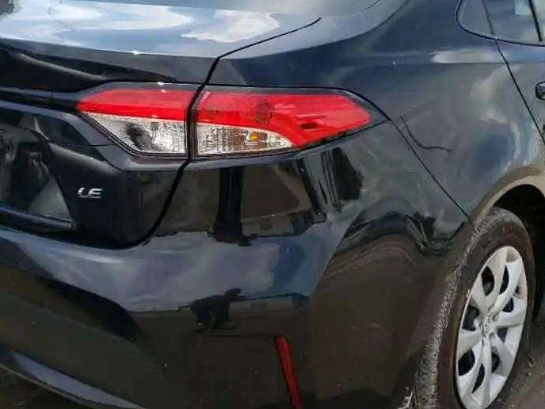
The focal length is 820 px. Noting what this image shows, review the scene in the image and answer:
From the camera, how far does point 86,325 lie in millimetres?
1846

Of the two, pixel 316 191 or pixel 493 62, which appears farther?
pixel 493 62

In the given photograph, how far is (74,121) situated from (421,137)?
83cm

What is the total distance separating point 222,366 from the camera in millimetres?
1817

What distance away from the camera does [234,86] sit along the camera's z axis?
1.76 metres

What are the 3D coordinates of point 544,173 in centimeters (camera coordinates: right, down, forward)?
(84, -10, 252)

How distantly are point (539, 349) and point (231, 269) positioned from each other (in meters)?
1.90

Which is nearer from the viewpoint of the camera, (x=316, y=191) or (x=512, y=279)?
(x=316, y=191)

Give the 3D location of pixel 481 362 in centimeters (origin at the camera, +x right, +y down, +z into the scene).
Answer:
(63, 48, 248)

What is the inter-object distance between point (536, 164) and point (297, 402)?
1092 millimetres

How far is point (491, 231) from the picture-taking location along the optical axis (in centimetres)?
230

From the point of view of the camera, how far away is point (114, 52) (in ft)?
5.96

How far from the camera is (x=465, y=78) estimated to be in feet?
7.22

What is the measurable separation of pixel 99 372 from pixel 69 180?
0.45 metres

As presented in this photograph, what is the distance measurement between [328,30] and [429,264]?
627 mm

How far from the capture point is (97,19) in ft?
6.92

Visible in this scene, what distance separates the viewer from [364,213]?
6.11 feet

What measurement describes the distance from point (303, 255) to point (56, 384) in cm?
70

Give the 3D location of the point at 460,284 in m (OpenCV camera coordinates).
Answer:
(0.51, 0.22, 2.21)

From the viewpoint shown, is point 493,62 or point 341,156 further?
point 493,62

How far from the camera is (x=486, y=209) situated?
2221 mm
